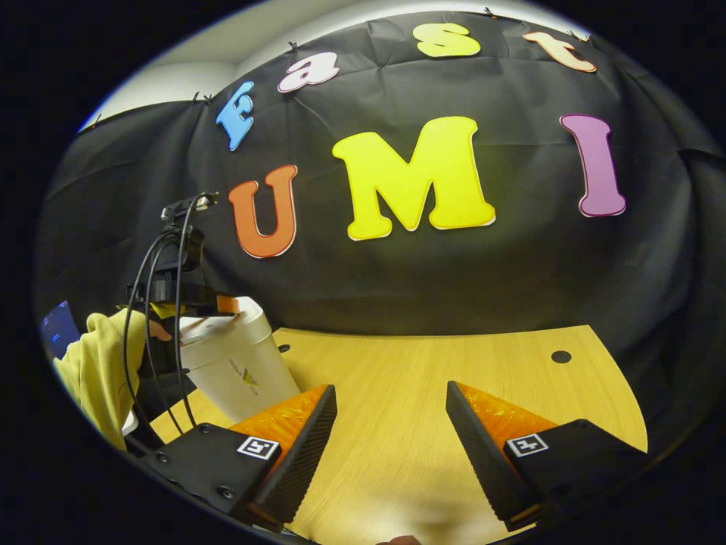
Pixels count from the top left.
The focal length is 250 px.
**Question:** i need the depth for the white plastic garbage bin near (240, 371)
In m, please.
**Answer:** ~0.354 m

**Question:** how far is the light wood-grain table near (421, 371) from the white plastic garbage bin near (240, 371) in real life
In m, please.
**Answer:** ~0.412 m

**Question:** Give the 3D distance separating the creased black cloth wall near (513, 281) and the spot at pixel (423, 360). In m, please.
**Answer:** ~0.323 m

**Question:** Distance from the spot at pixel (448, 213) to the spot at pixel (574, 186)? In m, please.
**Answer:** ~0.323 m

**Question:** If I'm looking through this camera, how far away is the light wood-grain table near (421, 371)? In m, please.
**Answer:** ~0.533 m

**Question:** If you measured straight from the spot at pixel (261, 166) to the spot at pixel (354, 193) with a ruler, what would you get? In m, please.
**Answer:** ~0.375 m

